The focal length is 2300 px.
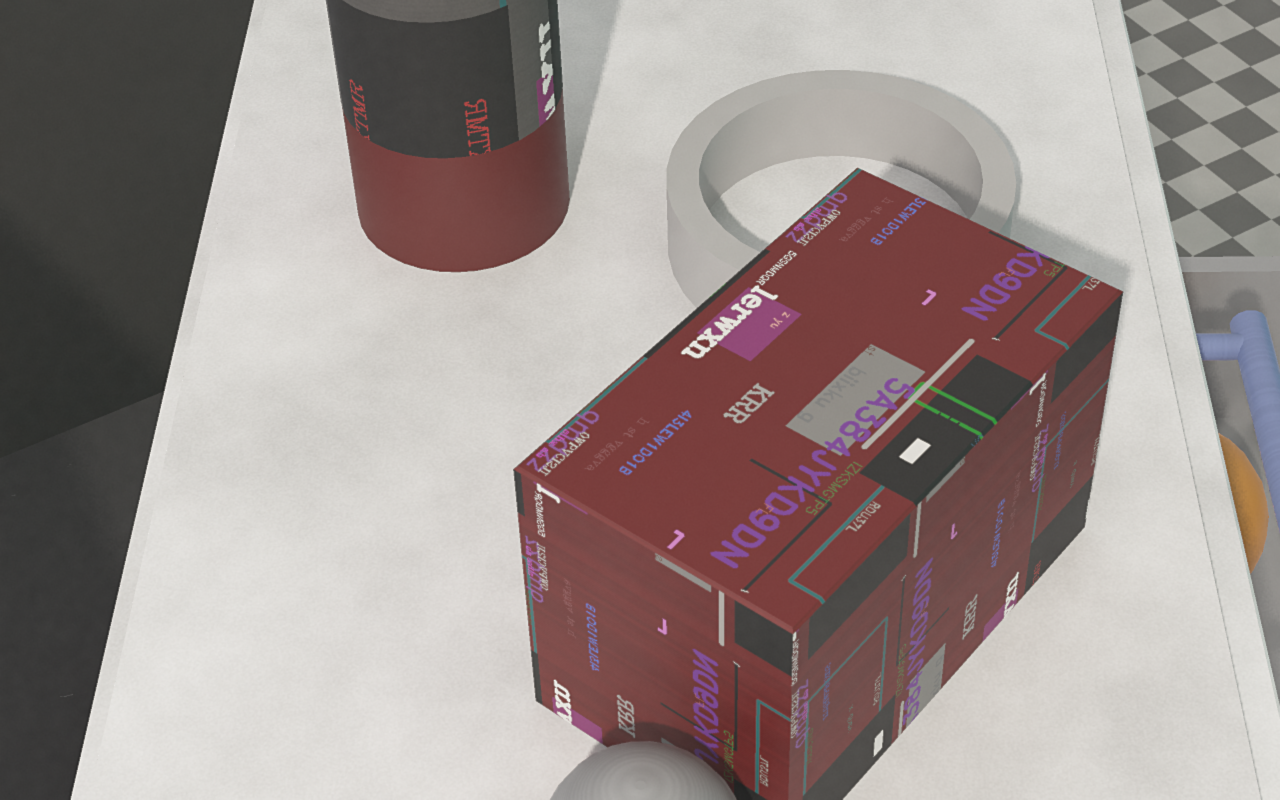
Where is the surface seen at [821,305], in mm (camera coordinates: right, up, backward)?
(39, 21, -501)

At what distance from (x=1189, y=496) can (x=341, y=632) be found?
208mm

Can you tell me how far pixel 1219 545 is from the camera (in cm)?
56.6

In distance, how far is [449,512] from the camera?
1.860 ft

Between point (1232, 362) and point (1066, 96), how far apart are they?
0.21m

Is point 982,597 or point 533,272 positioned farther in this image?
point 533,272

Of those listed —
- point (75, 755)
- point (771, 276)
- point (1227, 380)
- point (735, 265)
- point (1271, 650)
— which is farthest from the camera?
point (75, 755)

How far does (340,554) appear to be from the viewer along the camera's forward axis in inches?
21.98

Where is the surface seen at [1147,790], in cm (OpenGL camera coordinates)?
(11.1, -8.5, -50.3)

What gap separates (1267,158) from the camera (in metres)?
2.57

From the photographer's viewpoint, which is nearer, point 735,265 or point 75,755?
point 735,265

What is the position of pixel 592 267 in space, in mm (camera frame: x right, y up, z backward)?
(-13, 36, -630)

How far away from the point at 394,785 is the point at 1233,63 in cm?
235.5

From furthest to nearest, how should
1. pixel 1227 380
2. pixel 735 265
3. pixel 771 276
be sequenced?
pixel 1227 380 > pixel 735 265 > pixel 771 276

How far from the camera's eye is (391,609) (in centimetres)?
54.6

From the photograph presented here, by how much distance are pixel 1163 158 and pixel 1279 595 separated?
1833 millimetres

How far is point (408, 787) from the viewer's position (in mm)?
509

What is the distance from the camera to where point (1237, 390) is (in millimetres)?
858

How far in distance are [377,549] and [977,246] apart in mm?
163

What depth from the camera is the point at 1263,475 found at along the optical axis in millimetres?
847

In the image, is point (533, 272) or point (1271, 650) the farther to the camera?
point (1271, 650)

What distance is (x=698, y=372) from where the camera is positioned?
1.598ft

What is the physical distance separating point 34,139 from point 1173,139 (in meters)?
1.69
